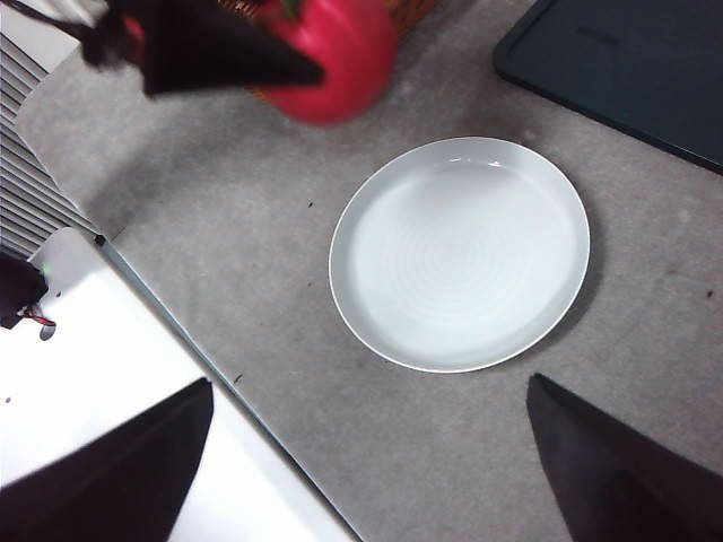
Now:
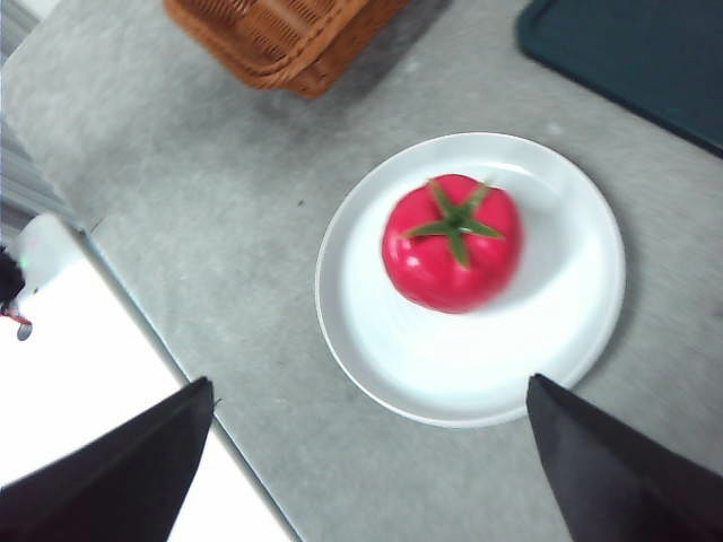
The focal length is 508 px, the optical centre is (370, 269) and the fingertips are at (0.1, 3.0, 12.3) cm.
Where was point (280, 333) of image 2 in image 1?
[295, 315]
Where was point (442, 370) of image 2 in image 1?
[441, 333]
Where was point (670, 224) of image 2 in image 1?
[626, 204]
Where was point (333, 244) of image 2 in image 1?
[343, 236]
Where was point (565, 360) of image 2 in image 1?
[546, 315]
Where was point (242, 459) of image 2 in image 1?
[261, 426]
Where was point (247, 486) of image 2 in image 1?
[266, 450]
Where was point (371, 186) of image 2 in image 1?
[374, 186]
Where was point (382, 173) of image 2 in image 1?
[383, 174]
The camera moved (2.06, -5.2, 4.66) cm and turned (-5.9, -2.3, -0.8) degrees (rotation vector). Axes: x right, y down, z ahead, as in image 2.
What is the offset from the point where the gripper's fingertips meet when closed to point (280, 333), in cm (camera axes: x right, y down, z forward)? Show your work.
Same point in image 1: (295, 315)
Lens distortion: small
Without the rotation = (295, 315) rotated by (5.9, 2.3, 0.8) degrees = (316, 262)
Shift in y = 262 - 333 = -71 px
Pixels from centre = 262 - 269 = -7 px
Depth = (focal length * move down - pixels from centre * move ahead) / shift = (508 * (-5.2) - (-7) * 4.66) / (-71) = (-2641.6 - (-32.62)) / (-71) = -2608.98 / (-71) = 36.7 cm
Right of the camera = (x - centre x) * depth / focal length = (280 - 370) * 36.7 / 508 = -6.5 cm
Down from the camera = (y - centre y) * depth / focal length = (333 - 269) * 36.7 / 508 = 4.6 cm
Offset = (right, down, depth) - fingertips = (-6.5, 4.6, 36.7) - (0.1, 3.0, 12.3) = (-6.6, 1.6, 24.4) cm
Would the fingertips close on that exact spot? no
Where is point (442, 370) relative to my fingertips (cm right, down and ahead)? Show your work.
Same point in image 1: (441, 333)
Lens distortion: small
Without the rotation = (441, 333) rotated by (5.9, 2.3, 0.8) degrees = (461, 282)
Shift in y = 282 - 370 = -88 px
Pixels from centre = 282 - 269 = 13 px
Depth = (focal length * move down - pixels from centre * move ahead) / shift = (508 * (-5.2) - 13 * 4.66) / (-88) = (-2641.6 - 60.58) / (-88) = -2702.18 / (-88) = 30.7 cm
Right of the camera = (x - centre x) * depth / focal length = (442 - 370) * 30.7 / 508 = 4.4 cm
Down from the camera = (y - centre y) * depth / focal length = (370 - 269) * 30.7 / 508 = 6.1 cm
Offset = (right, down, depth) - fingertips = (4.4, 6.1, 30.7) - (0.1, 3.0, 12.3) = (4.3, 3.1, 18.4) cm
Would the fingertips close on that exact spot? no
